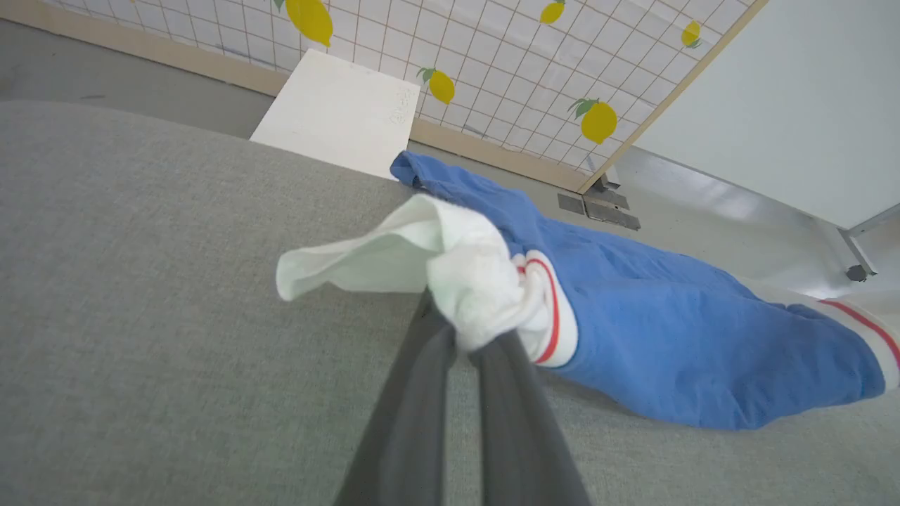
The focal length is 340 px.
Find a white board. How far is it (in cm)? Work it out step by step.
Pixel: (339, 114)
Endpoints: (278, 94), (409, 132)
Size in the image = √((409 - 278)² + (132 - 94)²) = 136 px
Real size ≈ 22.3 cm
Distance = focal length × real size / size in the image = 340 × 22.3 / 136 = 55.8 cm
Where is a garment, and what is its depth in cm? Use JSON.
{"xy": [717, 359], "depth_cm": 22.8}
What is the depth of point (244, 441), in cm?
13.8
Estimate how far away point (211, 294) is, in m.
0.17
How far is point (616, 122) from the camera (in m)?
0.71
